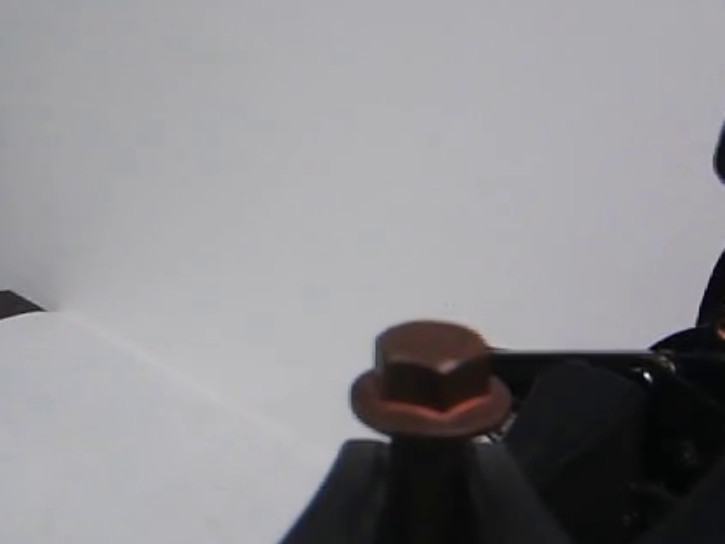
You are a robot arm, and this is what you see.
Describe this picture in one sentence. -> A reddish-brown hex-head flange bolt sits at the dark gripper fingers, with a plain pale background behind it and dark equipment at the right.
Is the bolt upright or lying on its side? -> The bolt is upright, with its head at the top.
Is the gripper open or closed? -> The gripper looks closed around the shank of the bolt.
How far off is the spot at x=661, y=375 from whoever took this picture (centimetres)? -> 17.1 centimetres
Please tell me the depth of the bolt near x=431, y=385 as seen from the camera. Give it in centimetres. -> 10.3 centimetres
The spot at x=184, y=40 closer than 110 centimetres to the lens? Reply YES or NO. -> YES
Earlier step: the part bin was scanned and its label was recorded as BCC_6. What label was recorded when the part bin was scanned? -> BCC_6
